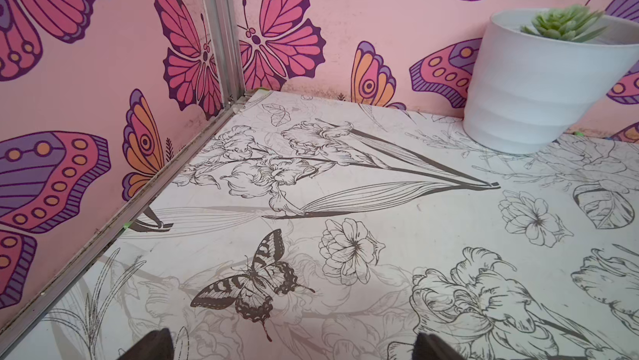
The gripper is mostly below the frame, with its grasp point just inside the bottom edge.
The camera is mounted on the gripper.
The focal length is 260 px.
Is the succulent to your left, gripper-wise? Answer yes or no.
Answer: No
Is the white ribbed pot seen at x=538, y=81 less than 70 cm away from the gripper tips or not? Answer yes or no.
Answer: Yes
In the camera on the hand, the succulent is how much up or down from the gripper center line?
Answer: 11.5 cm up
So how far away from us is the succulent in this picture?
Answer: 24.8 cm
